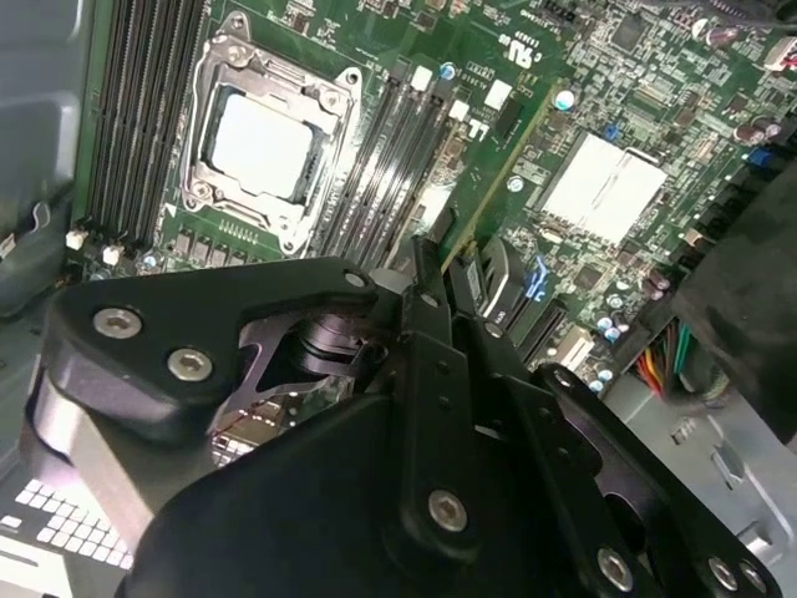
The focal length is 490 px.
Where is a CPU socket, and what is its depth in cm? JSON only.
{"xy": [272, 125], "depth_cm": 23.4}
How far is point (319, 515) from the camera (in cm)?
6.2
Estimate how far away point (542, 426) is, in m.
0.089
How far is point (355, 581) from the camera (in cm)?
5.7
